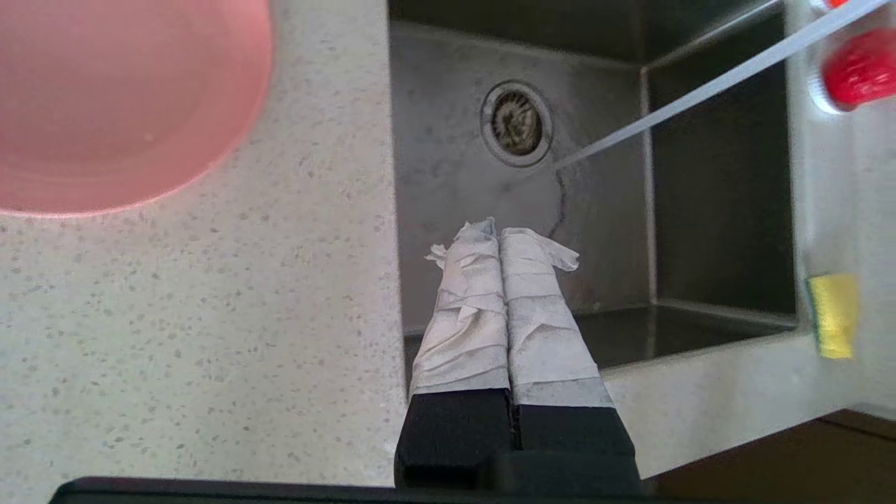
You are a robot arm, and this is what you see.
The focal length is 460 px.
Q1. Does the sponge at pixel (x=832, y=314) measure wider than 10 centimeters across? (Y/N)
A1. N

Q2. Distance from the sink at pixel (x=448, y=161) to the sponge at pixel (x=832, y=314) in centimetres?
A2. distance from the sponge at pixel (x=832, y=314) to the sink at pixel (x=448, y=161) is roughly 47.8 centimeters

Q3. how long is the thing, the sponge at pixel (x=832, y=314)
Give it in centimetres.
A3. The overall length of the sponge at pixel (x=832, y=314) works out to 9.6 centimeters.

